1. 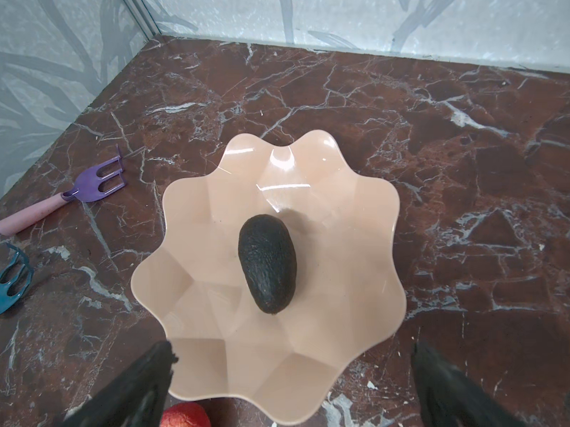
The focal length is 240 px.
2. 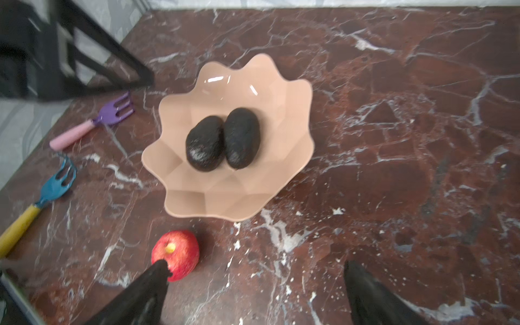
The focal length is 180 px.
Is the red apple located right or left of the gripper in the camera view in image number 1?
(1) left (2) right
1
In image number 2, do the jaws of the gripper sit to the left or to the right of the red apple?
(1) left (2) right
2
